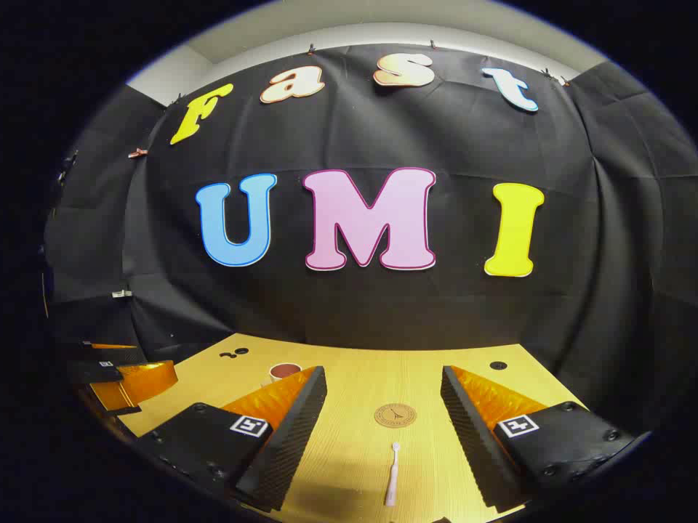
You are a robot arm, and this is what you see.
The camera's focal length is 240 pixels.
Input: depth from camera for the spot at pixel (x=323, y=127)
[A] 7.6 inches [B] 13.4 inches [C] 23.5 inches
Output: [C]
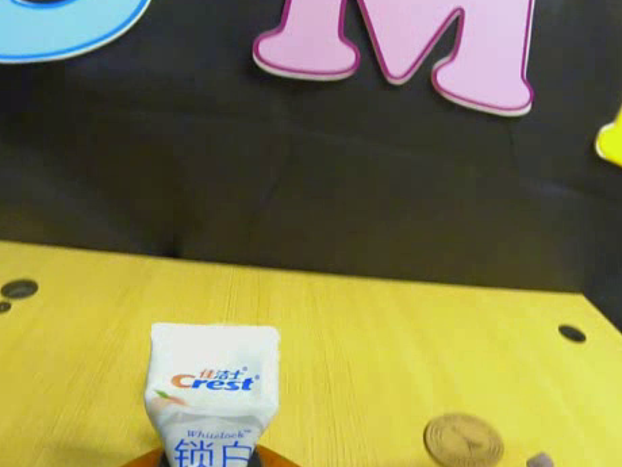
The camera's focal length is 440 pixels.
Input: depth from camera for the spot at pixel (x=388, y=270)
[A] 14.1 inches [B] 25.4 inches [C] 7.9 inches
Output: [B]
